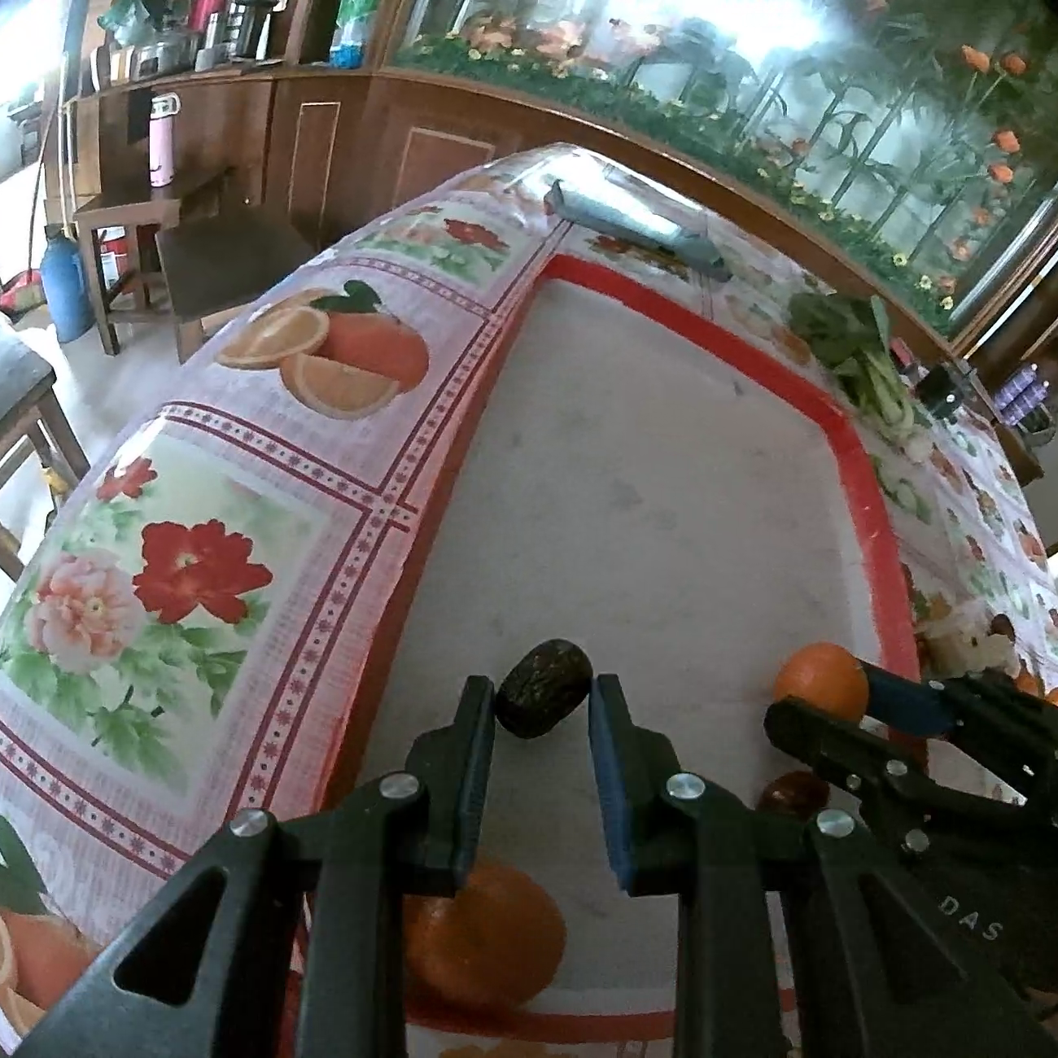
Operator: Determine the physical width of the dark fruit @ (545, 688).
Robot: 0.018 m.
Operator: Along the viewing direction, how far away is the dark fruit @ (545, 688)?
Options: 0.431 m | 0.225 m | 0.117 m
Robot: 0.117 m
